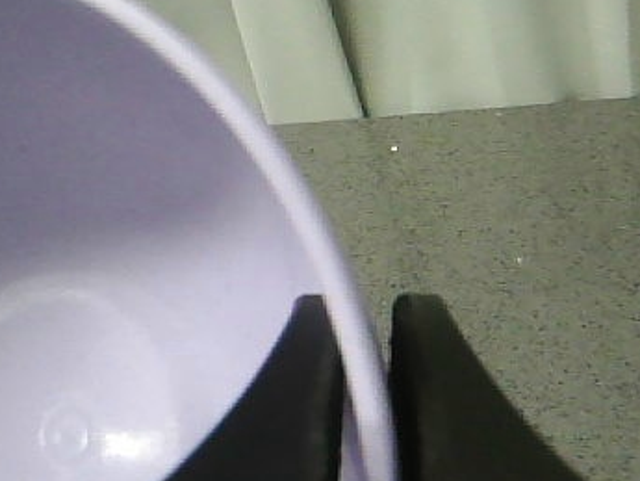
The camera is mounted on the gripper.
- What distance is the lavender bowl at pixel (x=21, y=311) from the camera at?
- approximately 17.0 centimetres
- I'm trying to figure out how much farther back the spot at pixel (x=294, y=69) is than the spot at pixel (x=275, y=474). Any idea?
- approximately 71.2 centimetres
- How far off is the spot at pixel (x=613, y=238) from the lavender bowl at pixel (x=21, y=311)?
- approximately 50.2 centimetres
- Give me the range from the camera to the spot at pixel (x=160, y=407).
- approximately 16.3 centimetres
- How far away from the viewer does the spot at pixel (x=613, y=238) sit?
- approximately 60.6 centimetres
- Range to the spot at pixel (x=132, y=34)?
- approximately 12.2 centimetres
